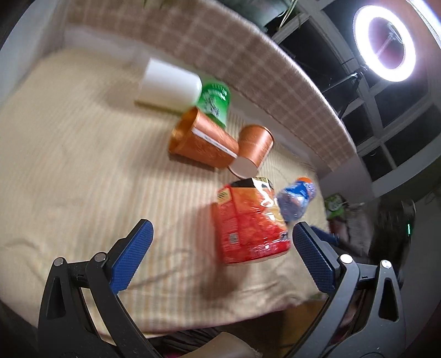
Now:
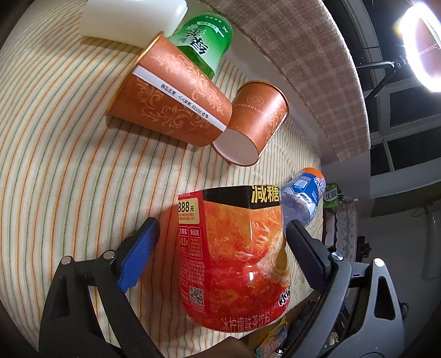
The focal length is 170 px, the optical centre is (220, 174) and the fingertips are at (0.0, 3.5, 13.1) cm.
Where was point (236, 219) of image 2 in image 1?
[248, 193]
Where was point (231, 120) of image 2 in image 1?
[239, 151]
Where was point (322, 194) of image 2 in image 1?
[314, 195]
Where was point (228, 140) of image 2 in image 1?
[238, 164]
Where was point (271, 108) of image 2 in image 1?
[261, 140]
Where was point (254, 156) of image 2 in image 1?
[255, 170]
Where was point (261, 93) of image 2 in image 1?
[254, 132]
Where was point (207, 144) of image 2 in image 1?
[226, 167]
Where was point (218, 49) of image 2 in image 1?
[224, 108]
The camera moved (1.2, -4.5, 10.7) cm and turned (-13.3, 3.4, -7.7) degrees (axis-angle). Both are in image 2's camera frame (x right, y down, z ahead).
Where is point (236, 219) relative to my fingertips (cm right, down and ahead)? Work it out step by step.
Same point in image 1: (248, 193)
Lens distortion: small
Without the rotation = (248, 193) rotated by (13.3, -3.4, 7.7) degrees = (238, 156)
Shift in y = 156 - 219 = -63 px
Pixels from centre = 156 - 174 = -18 px
Depth = (focal length · move down - pixels from centre · move ahead) / shift = (170 · (-4.5) - (-18) · 10.7) / (-63) = (-765 - (-192.6)) / (-63) = -572.4 / (-63) = 9.1 cm
Right of the camera = (x - centre x) · depth / focal length = (236 - 220) · 9.1 / 170 = 0.9 cm
Down from the camera = (y - centre y) · depth / focal length = (219 - 174) · 9.1 / 170 = 2.4 cm
Offset = (right, down, depth) - fingertips = (0.9, 2.4, 9.1) - (0.0, 3.5, 13.1) = (0.9, -1.1, -4.0) cm
Between the fingers? no
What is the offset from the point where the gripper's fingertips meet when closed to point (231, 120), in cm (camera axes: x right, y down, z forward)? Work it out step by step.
Same point in image 1: (239, 151)
Lens distortion: small
Without the rotation = (239, 151) rotated by (13.3, -3.4, 7.7) degrees = (235, 111)
Shift in y = 111 - 120 = -9 px, too small to triangulate
Depth by eye ≈ 14.8 cm
Right of the camera ≈ 1.0 cm
Down from the camera ≈ -4.9 cm
Offset = (right, down, depth) - fingertips = (1.0, -4.9, 14.8) - (0.0, 3.5, 13.1) = (1.0, -8.4, 1.7) cm
Between the fingers? no
